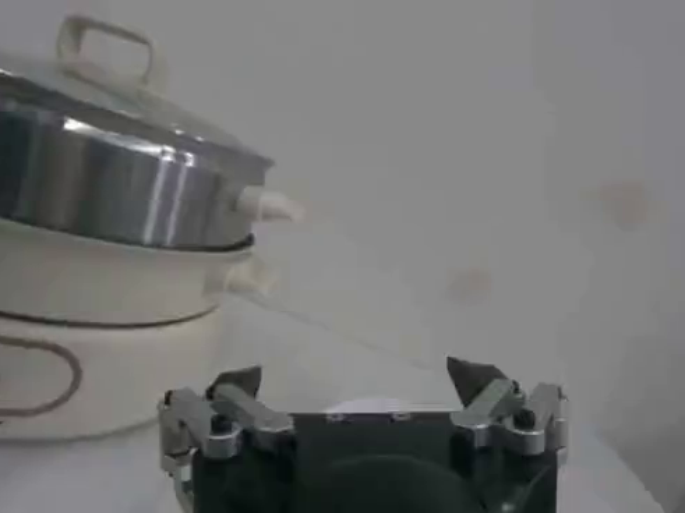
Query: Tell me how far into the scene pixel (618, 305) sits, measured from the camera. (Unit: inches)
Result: 24.8 inches.
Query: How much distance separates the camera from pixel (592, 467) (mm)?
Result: 539 millimeters.
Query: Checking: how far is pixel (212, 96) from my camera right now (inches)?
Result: 27.0 inches.
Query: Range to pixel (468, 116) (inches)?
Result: 24.3 inches.
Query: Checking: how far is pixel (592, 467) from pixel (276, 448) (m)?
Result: 0.560 meters.
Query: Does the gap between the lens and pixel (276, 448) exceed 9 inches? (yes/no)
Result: No.
